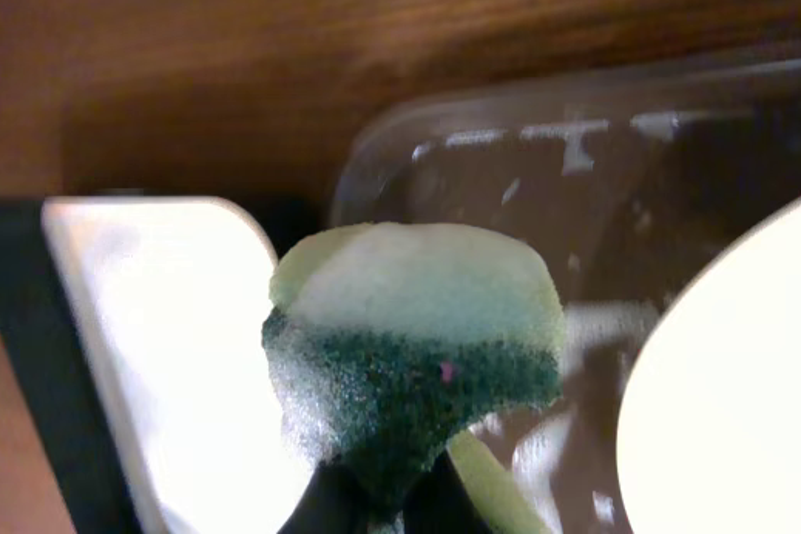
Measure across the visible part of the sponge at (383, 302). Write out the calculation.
Actual size ≈ 3.9 cm
Edges: (333, 230), (467, 423)
Size in the image = √((467 − 333)² + (423 − 230)²) = 235 px
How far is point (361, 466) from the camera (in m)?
0.068
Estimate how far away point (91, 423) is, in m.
0.301
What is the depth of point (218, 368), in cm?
24.9
